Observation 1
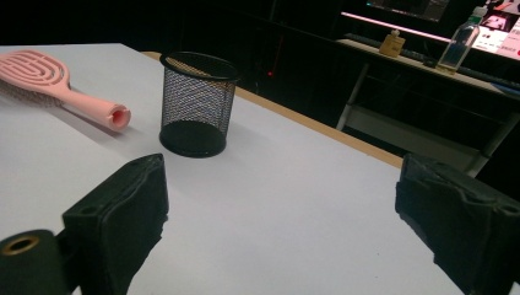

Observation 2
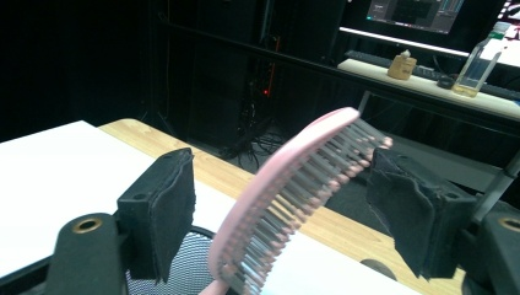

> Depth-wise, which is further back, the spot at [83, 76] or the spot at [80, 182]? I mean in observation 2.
The spot at [83, 76] is the more distant one.
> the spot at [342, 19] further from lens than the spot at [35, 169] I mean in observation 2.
Yes.
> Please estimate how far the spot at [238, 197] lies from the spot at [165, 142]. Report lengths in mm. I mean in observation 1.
It comes to 114 millimetres.
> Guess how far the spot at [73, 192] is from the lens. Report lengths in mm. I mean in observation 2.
Roughly 342 millimetres from the viewpoint.
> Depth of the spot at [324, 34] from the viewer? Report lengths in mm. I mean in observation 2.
It's about 1418 millimetres away.
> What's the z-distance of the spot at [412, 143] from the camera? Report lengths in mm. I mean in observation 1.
About 1614 millimetres from the camera.
